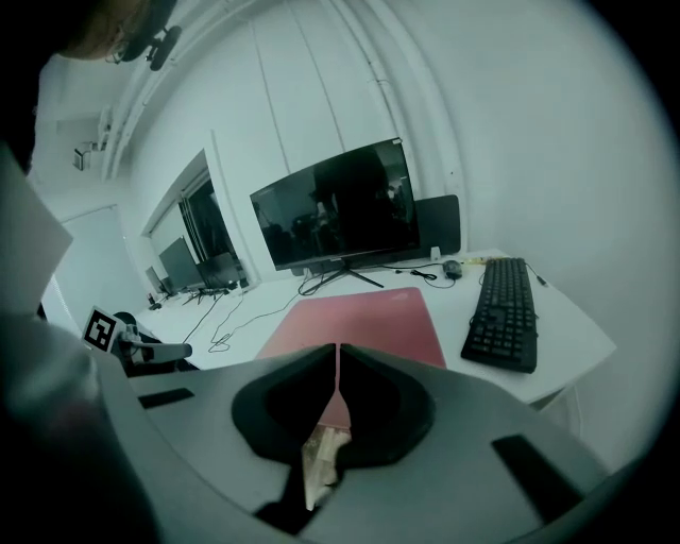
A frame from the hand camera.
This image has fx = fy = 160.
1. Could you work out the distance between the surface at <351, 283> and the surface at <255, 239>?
around 69.9 centimeters
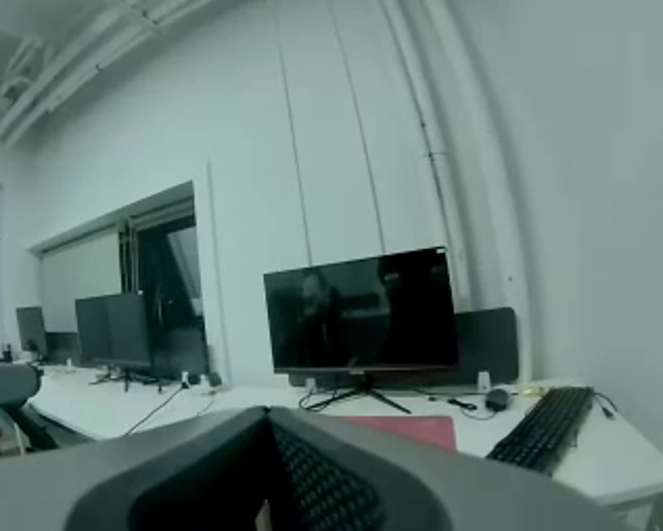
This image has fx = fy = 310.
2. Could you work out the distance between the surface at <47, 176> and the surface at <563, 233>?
around 356.2 centimeters
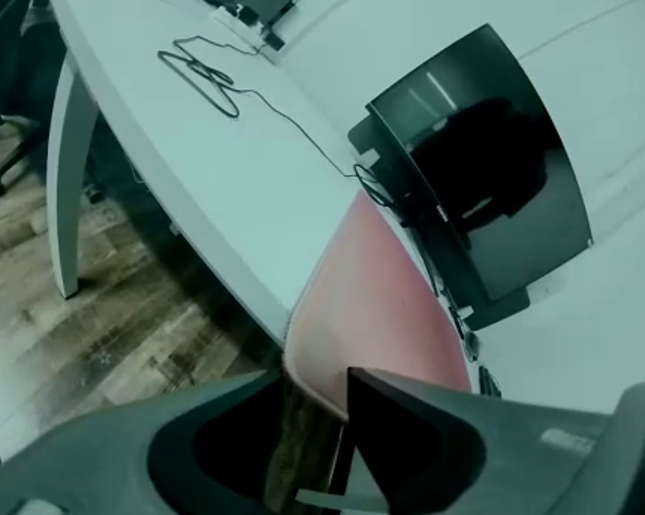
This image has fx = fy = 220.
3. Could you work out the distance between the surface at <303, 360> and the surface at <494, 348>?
around 109.2 centimeters
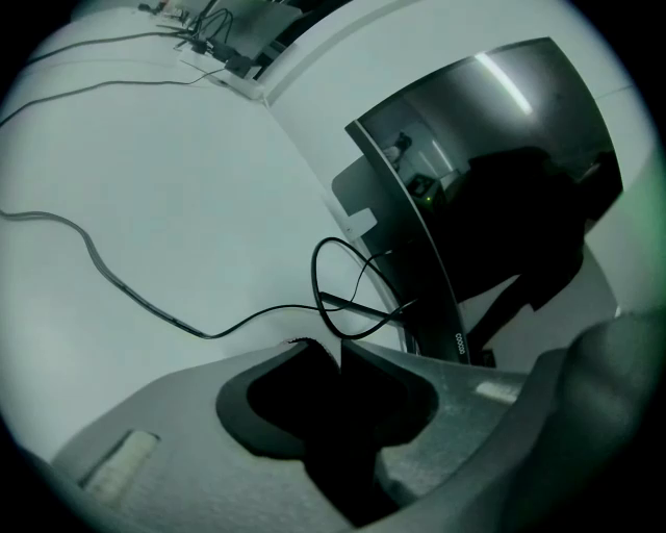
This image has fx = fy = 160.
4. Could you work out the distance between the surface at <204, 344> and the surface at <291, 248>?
around 11.3 centimeters
